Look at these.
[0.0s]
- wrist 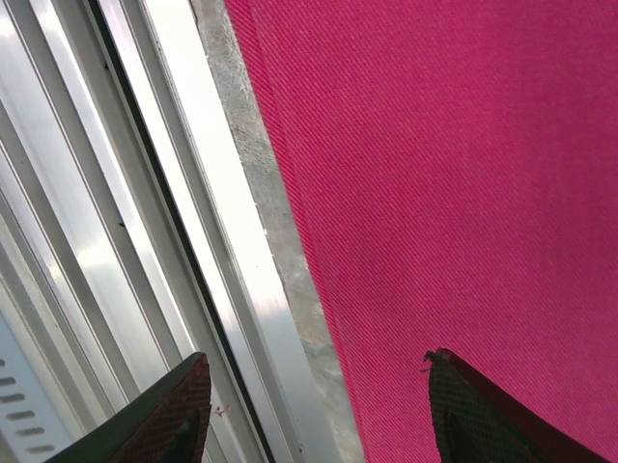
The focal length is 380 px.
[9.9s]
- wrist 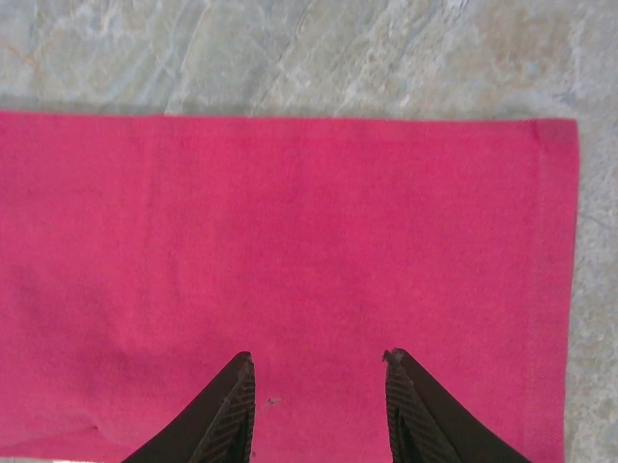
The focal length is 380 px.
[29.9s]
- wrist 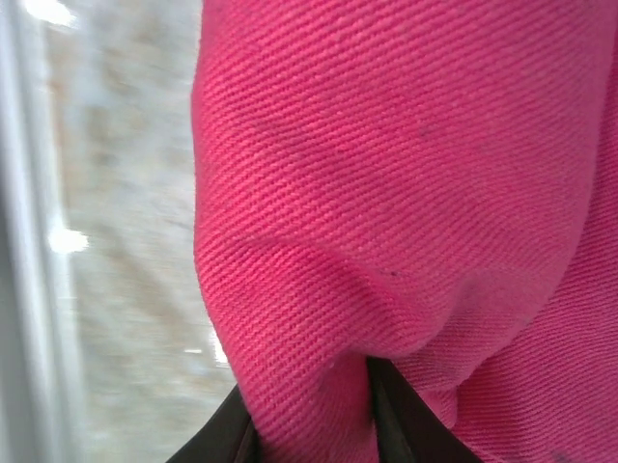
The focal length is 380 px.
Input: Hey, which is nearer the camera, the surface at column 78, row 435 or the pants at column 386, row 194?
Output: The pants at column 386, row 194
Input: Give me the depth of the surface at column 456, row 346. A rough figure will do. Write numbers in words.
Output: Nine centimetres
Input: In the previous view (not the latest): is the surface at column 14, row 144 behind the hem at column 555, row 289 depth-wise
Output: Yep
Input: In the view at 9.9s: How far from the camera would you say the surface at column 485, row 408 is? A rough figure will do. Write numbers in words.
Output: Twenty-one centimetres
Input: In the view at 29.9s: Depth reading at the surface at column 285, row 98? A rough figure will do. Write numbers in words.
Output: Six centimetres
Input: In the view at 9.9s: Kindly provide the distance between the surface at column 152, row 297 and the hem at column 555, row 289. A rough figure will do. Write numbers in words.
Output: Twenty-four centimetres
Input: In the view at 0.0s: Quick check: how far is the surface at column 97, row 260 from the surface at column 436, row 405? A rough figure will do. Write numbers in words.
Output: Fifteen centimetres
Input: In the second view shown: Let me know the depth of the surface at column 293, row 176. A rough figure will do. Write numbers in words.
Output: Twenty-three centimetres
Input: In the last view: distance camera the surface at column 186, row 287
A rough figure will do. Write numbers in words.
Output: Fifteen centimetres
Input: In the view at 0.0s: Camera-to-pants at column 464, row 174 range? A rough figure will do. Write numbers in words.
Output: Fourteen centimetres
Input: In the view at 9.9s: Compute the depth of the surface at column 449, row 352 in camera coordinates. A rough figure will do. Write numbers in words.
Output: Twenty-two centimetres
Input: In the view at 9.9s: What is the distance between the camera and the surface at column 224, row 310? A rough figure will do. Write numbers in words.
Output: Twenty-three centimetres
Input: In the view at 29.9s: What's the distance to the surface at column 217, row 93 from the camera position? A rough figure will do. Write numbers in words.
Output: Seven centimetres
